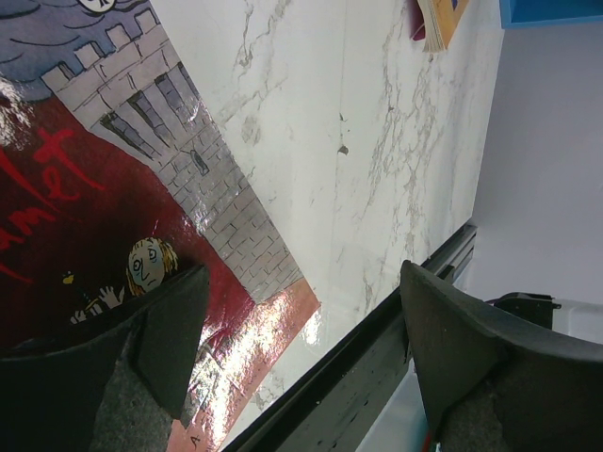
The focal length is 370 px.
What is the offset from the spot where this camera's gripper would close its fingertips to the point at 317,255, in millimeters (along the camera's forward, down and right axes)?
(90, -1, 8)

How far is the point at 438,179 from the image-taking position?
44.1 cm

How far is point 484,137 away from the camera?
2.073 feet

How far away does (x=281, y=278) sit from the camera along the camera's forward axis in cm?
19.0

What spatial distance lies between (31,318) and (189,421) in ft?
0.292

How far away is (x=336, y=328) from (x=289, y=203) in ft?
0.427

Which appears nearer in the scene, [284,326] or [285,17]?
[285,17]

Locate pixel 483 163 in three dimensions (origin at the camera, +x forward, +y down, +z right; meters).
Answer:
(0.713, -0.126, 0.344)

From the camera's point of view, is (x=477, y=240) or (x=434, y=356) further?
(x=477, y=240)

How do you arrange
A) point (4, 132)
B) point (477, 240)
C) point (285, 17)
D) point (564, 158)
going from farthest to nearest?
point (477, 240) → point (564, 158) → point (285, 17) → point (4, 132)

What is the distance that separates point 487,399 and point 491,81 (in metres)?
0.627

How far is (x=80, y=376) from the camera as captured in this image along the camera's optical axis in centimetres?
6.6

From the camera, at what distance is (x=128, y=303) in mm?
102

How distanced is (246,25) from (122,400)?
14.2cm

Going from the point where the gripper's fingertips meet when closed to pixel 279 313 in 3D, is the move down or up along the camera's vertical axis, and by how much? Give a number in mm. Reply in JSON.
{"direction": "down", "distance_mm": 27}

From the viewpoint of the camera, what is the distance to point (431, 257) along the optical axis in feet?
1.681

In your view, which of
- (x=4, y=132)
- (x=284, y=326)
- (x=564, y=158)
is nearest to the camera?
(x=4, y=132)

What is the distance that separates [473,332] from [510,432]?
0.020 m

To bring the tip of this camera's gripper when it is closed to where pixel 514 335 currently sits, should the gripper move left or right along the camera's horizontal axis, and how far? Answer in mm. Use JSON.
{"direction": "right", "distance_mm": 45}

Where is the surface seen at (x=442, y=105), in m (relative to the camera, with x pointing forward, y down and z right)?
(0.395, -0.132, 0.146)

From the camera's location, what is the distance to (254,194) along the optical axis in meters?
0.163

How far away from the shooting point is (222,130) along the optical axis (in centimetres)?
15.3

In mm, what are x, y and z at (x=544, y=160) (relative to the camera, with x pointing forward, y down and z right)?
(656, -121, 427)

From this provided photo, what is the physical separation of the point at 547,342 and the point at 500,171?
2.369ft

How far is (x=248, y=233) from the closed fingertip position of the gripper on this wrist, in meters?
0.034

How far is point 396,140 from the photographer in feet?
1.015

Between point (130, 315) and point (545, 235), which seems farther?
point (545, 235)
